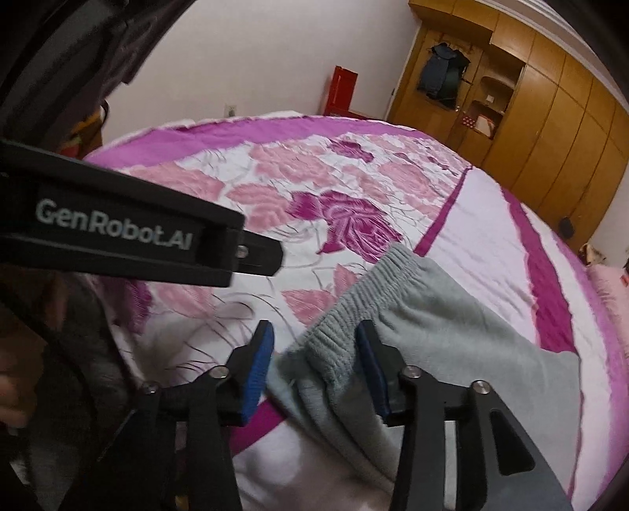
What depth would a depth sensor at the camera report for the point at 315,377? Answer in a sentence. Along the camera's viewing axis, the point at 315,377 is 11.4 cm out.
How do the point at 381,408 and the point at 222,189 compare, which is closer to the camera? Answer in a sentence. Comparing the point at 381,408 with the point at 222,189, the nearer to the camera is the point at 381,408.
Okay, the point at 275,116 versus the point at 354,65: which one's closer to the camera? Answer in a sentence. Between the point at 275,116 and the point at 354,65, the lens is nearest to the point at 275,116.
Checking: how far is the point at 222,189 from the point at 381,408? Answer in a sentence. A string stretched from the point at 222,189 to the point at 381,408 would measure 24.2 cm.
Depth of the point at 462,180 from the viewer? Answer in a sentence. Looking through the camera, the point at 462,180 is about 58.8 cm away.
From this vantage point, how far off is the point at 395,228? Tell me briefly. The depth at the point at 395,228 is 26.7 cm.
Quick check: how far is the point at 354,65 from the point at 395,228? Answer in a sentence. The 3D distance between the point at 354,65 and the point at 395,228 comes to 241.4 cm.
